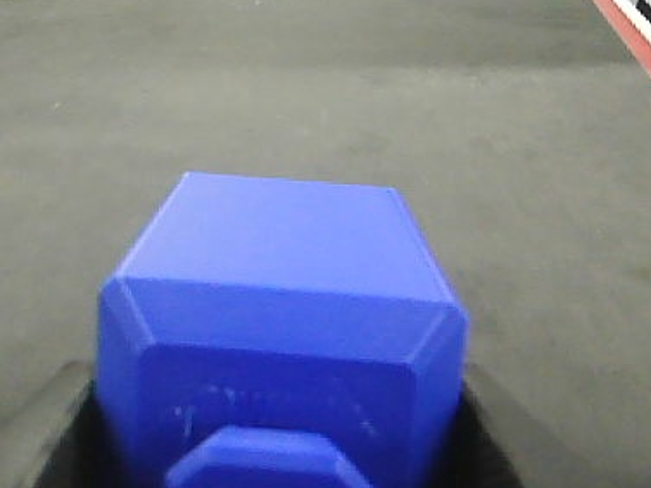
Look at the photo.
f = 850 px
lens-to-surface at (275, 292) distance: 107 mm.
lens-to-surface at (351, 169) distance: 730 mm.
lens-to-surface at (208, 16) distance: 1116 mm.
